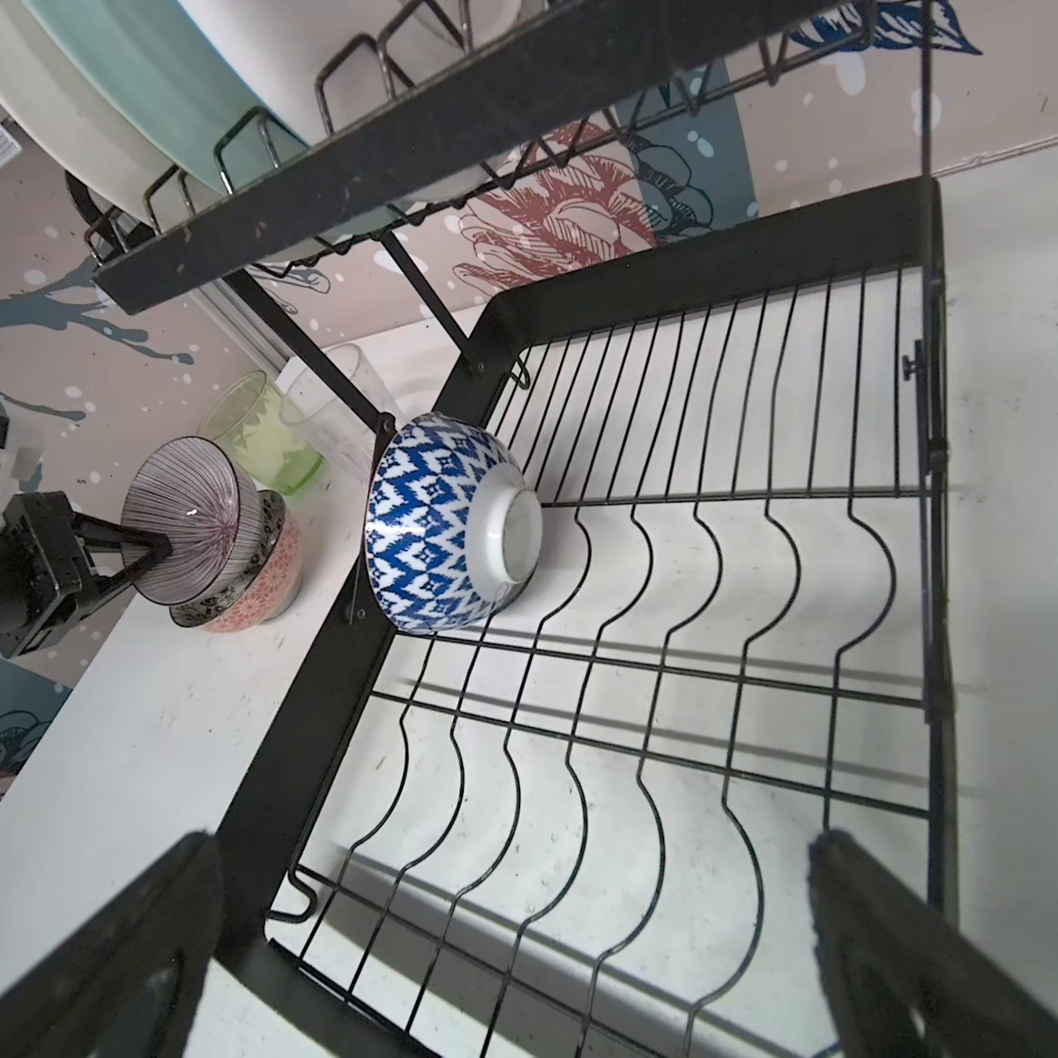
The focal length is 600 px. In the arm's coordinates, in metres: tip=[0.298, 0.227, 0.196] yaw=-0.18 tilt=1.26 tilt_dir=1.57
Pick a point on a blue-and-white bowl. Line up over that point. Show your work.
Blue-and-white bowl: pixel (431, 522)
Where the gripper would land: (759, 992)
Gap right in the picture ~ -0.084 m
Gap up in the picture ~ 0.165 m
Picture right, in the arm's axes = (cos(yaw), sin(yaw)) = (cos(-0.18), sin(-0.18)) = (0.984, -0.179)
Picture up, in the arm's axes = (-sin(yaw), cos(yaw)) = (0.179, 0.984)
Move = gap right * picture right + gap up * picture up = -0.084 * (0.984, -0.179) + 0.165 * (0.179, 0.984) = (-0.053, 0.177) m
New position = tip + move = (0.298, 0.227) + (-0.053, 0.177) = (0.245, 0.404) m
Length of the move = sqrt((-0.053)**2 + 0.177**2) = 0.185 m
Already lined up (within 0.02 m)? 0.185 >= 0.02, so no
